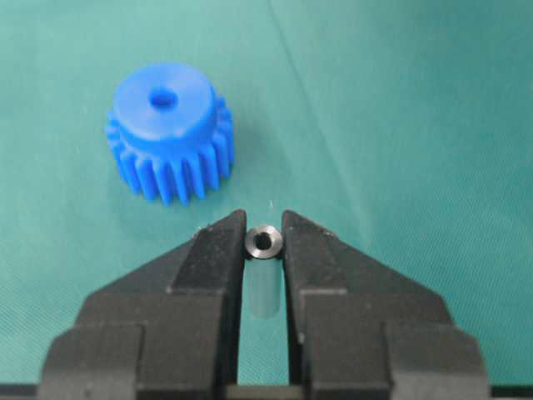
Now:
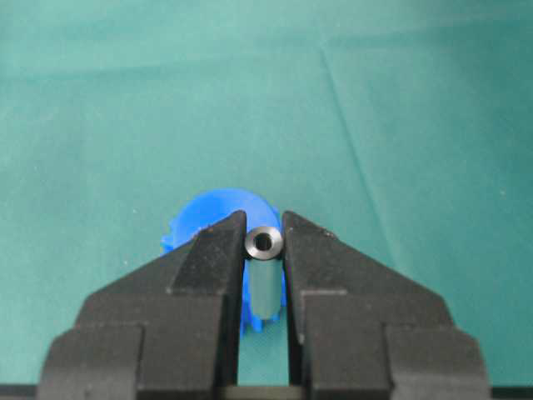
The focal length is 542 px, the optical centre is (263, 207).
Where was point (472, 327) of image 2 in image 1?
[396, 184]
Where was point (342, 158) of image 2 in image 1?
[278, 59]
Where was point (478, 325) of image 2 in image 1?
[401, 182]
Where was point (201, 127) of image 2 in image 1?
[147, 41]
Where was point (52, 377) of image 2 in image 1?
on the gripper
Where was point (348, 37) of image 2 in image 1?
out of view
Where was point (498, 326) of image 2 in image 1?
[419, 182]
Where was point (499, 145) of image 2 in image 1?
[420, 41]
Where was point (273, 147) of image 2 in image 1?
[214, 53]
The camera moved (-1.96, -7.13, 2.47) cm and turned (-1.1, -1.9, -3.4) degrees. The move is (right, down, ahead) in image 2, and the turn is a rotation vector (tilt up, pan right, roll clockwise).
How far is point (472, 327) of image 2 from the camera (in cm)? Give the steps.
Match in image 1: (396, 184)
Lens distortion: small
Corrected for the turn = (396, 184) rotated by (1.1, 1.9, 3.4) degrees = (417, 182)
Shift in y = 182 - 327 = -145 px
Pixels from centre = 182 - 207 = -25 px
Depth = (focal length * move down - pixels from centre * move ahead) / shift = (542 * (-7.13) - (-25) * 2.47) / (-145) = (-3864.46 - (-61.75)) / (-145) = -3802.71 / (-145) = 26.2 cm
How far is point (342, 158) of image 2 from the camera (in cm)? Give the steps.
Match in image 1: (278, 59)
Lens distortion: small
Corrected for the turn = (278, 59) rotated by (1.1, 1.9, 3.4) degrees = (305, 49)
Shift in y = 49 - 158 = -109 px
Pixels from centre = 49 - 207 = -158 px
Depth = (focal length * move down - pixels from centre * move ahead) / shift = (542 * (-7.13) - (-158) * 2.47) / (-109) = (-3864.46 - (-390.26)) / (-109) = -3474.2 / (-109) = 31.9 cm
